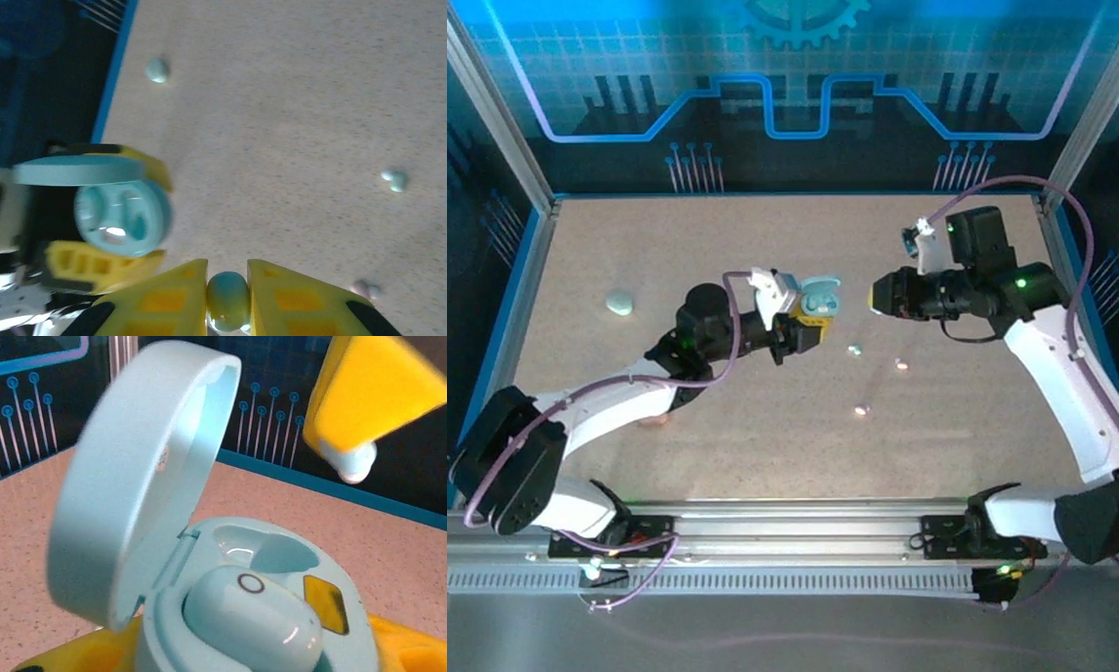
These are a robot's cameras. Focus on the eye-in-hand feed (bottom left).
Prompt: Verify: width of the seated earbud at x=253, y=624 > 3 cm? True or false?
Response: False

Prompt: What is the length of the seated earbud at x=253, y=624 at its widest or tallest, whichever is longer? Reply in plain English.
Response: The estimated length of the seated earbud at x=253, y=624 is 2.0 cm.

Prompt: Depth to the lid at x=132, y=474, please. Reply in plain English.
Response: The lid at x=132, y=474 appears at a camera distance of 4.6 cm.

